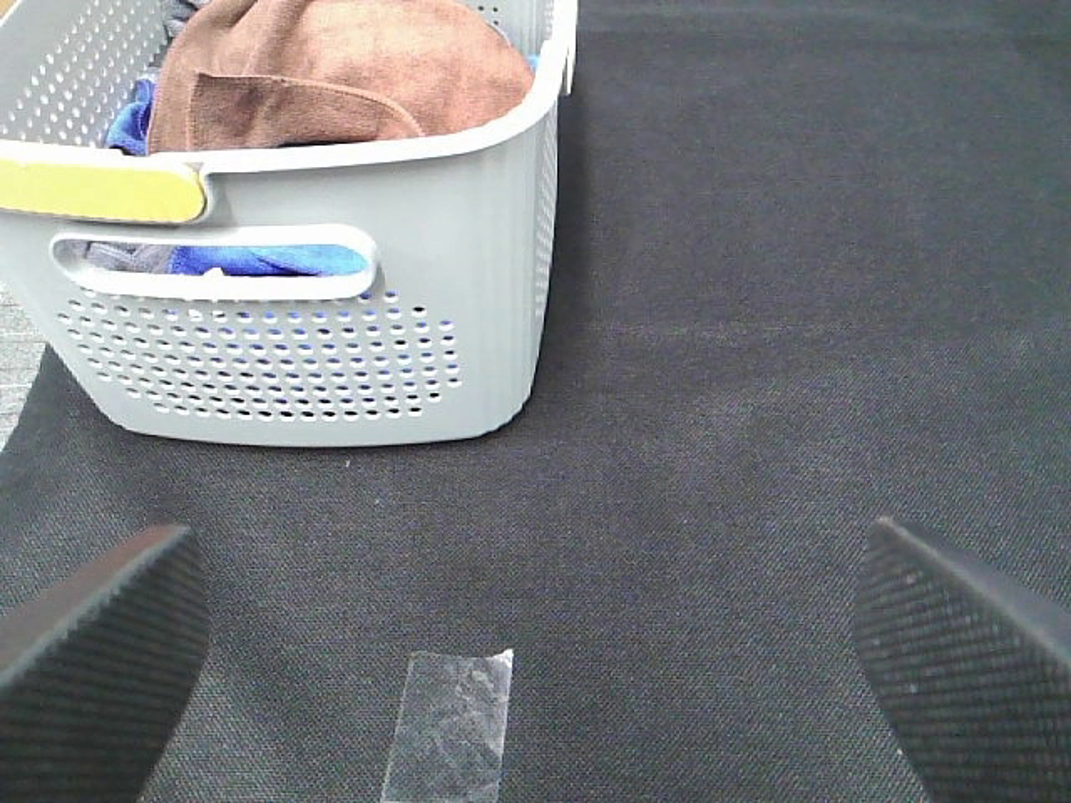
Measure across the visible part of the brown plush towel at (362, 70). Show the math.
Physical span: about 20.3 cm
Opposite edges: (160, 77), (527, 65)
Span in the image = sqrt((527 - 160)^2 + (77 - 65)^2) = 367 px
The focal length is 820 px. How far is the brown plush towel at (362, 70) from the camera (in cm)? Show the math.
Depth = focal length * physical span / span in the image = 820 * 20.3 / 367 = 45.4 cm
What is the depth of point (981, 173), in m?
0.552
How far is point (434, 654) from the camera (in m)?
0.353
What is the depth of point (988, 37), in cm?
65.8
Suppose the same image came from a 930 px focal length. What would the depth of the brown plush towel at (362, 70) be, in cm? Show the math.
Depth = focal length * physical span / span in the image = 930 * 20.3 / 367 = 51.4 cm
